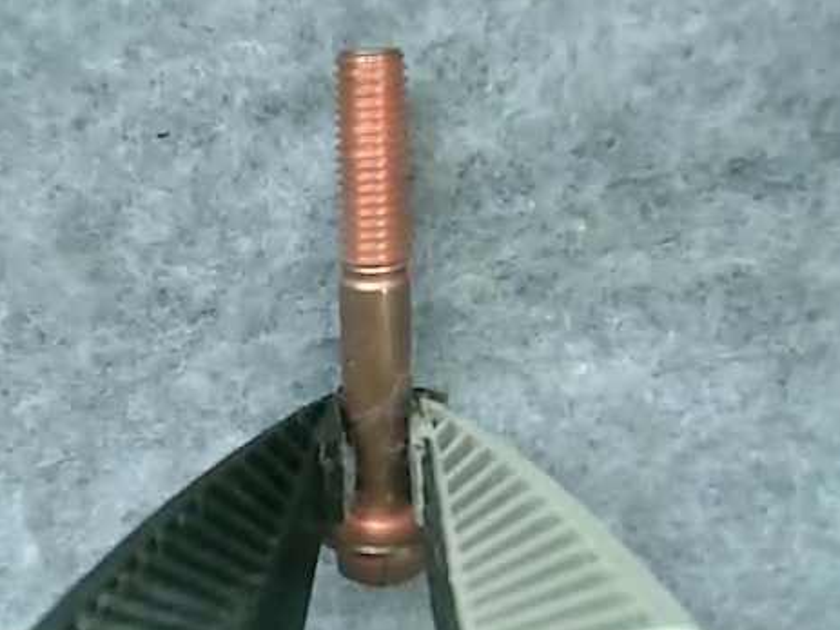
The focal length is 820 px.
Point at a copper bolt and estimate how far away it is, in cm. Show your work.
Location: (378, 538)
Edge pixels: (359, 52), (380, 584)
Size in the image = sqrt((380 - 359)^2 + (584 - 52)^2) = 532 px
Actual size: about 7.5 cm
Distance from the camera = focal length * actual size / size in the image = 820 * 7.5 / 532 = 11.6 cm
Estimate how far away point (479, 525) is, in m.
0.097
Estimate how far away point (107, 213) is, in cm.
12.7
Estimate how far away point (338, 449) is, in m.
0.119
